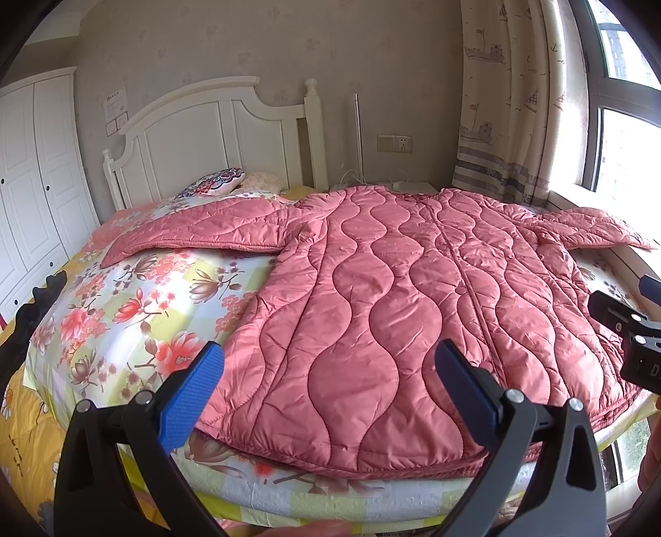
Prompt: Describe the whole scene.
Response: This is a bedroom with a floral-covered bed beside a bright window, and a pink quilted jacket lies spread across the bed. A white wardrobe stands on the left and a printed curtain hangs on the right. Dark grippers with blue pads reach in from the edges of the view.

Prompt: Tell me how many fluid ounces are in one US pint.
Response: 16 US fluid ounces

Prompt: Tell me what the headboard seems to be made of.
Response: The headboard seems to be made of painted wood.

Prompt: How long would a straight line from the surface at (x=158, y=90) to the striped printed curtain at pixel (x=504, y=103) be? Tell me briefly.
Response: Estimated: 72.3 inches.

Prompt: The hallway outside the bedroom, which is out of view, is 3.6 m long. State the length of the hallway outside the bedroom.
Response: 3.6 m

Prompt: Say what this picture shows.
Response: A pink quilted jacket is spread out on a bed in a bedroom, with gripper jaws in the foreground.

Prompt: Give me the range from the camera to the floral sheet at pixel (x=136, y=305). Tell me briefly.
Response: Estimated at 12.2 inches.

Prompt: Let me check the distance from the white wooden headboard at pixel (x=214, y=132) to the patterned cushion at pixel (x=213, y=184). Tell me briefly.
Response: Close to 17.1 inches.

